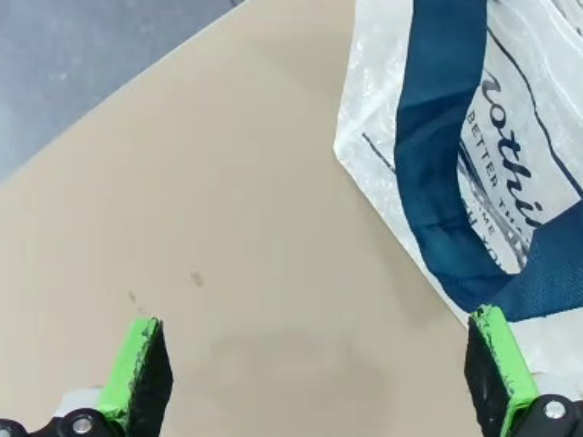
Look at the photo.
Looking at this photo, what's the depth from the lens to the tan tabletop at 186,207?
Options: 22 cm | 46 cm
46 cm
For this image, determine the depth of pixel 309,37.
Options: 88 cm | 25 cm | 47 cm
47 cm
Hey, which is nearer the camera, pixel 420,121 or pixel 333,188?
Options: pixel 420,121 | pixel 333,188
pixel 420,121
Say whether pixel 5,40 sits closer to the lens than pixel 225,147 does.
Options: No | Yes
No
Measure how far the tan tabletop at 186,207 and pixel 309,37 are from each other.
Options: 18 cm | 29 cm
18 cm
